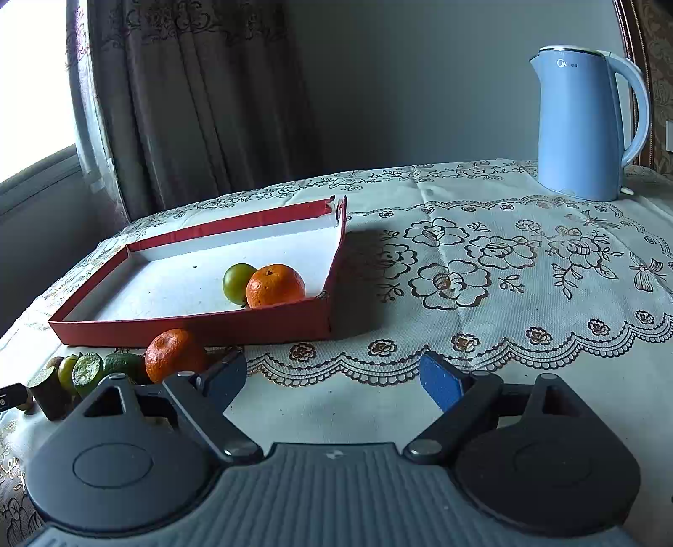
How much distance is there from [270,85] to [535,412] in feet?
4.214

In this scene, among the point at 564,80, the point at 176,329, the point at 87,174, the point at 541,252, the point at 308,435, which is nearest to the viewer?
the point at 308,435

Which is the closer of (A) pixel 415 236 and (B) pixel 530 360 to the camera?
(B) pixel 530 360

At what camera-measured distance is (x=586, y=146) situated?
305 millimetres

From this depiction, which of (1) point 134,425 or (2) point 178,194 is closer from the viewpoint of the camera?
(1) point 134,425

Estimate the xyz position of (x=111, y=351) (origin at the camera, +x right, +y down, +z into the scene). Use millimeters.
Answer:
(-206, 67, 235)

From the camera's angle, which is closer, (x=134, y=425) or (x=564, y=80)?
(x=134, y=425)

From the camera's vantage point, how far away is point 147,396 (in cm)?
7.8

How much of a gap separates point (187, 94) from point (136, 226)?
17.95 inches

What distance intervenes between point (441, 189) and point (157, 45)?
2.936 ft

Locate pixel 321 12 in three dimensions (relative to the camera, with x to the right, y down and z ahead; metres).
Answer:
(-0.046, -1.081, 0.931)

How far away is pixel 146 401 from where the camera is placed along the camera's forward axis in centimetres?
7.8

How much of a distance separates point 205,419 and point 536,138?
1156mm

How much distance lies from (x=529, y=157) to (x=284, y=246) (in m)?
0.974

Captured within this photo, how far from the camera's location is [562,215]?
307 millimetres

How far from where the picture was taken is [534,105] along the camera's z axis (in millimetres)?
769

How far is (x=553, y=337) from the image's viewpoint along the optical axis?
16.5 centimetres

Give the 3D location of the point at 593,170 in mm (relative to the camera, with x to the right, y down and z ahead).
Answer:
(370, -156, 313)

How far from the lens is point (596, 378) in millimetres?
129

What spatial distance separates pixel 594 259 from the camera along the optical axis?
218 millimetres

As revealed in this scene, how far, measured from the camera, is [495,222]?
1.030ft

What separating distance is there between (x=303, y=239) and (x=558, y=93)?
42.3cm

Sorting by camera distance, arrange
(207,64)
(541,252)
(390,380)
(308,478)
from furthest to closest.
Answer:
(207,64), (541,252), (390,380), (308,478)
